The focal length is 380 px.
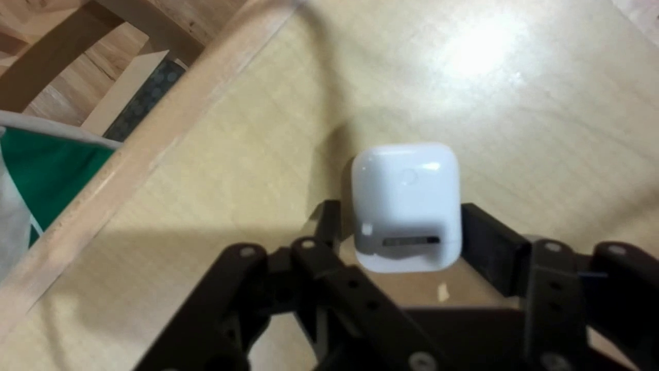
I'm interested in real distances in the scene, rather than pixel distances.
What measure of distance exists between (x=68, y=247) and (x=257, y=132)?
0.10m

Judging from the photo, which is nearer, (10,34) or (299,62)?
(299,62)

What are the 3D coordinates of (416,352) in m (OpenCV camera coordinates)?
(0.016, 0.032, 0.072)

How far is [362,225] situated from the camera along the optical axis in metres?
0.15

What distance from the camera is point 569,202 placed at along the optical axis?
0.16 metres

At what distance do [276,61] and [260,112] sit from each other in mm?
23

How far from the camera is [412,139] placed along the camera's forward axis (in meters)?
0.17

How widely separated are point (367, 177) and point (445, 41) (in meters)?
0.07

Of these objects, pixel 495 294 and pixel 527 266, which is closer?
pixel 527 266

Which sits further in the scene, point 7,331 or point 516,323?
point 7,331

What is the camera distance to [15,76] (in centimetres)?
39.2

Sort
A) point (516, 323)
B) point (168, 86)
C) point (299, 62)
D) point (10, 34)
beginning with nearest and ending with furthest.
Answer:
point (516, 323) < point (299, 62) < point (10, 34) < point (168, 86)

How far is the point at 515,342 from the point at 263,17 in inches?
6.05

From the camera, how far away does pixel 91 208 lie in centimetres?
17.6

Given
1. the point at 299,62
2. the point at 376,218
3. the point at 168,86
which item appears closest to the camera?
the point at 376,218

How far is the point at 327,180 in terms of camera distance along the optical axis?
168mm

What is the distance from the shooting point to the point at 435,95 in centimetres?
16.3

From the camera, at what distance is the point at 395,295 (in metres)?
0.17

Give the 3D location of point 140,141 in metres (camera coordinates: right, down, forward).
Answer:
(-0.088, -0.021, 0.173)

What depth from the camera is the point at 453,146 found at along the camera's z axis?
0.16 metres

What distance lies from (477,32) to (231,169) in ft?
0.40

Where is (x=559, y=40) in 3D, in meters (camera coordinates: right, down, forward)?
(0.096, -0.061, 0.159)

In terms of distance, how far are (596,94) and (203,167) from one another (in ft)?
0.57
